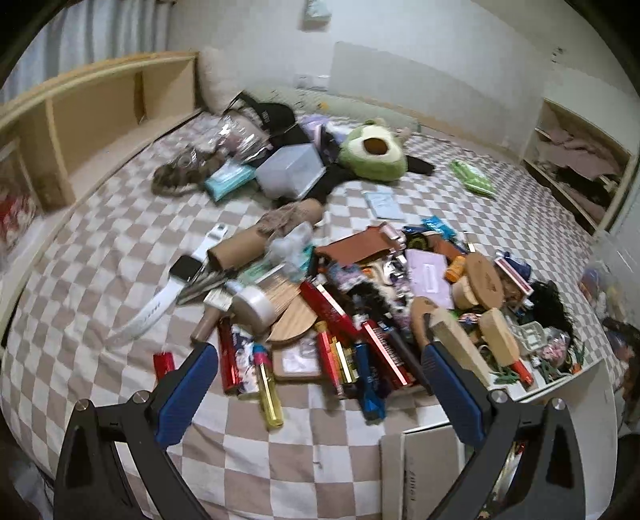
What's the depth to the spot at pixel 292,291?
around 26.5 centimetres
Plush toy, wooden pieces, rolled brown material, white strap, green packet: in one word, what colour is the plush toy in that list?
Green
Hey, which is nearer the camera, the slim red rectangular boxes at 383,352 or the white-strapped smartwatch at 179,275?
the slim red rectangular boxes
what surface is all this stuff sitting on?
It's on a bed with a beige and white checkered sheet.
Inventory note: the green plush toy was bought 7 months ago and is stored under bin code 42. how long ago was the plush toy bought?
7 months ago
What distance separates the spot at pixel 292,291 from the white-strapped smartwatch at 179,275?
around 14.4 centimetres
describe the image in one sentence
A wide-angle view of a messy pile of small items, including a green plush toy, wooden pieces and red packages, spread on a bed with gripper jaws at the bottom edge.
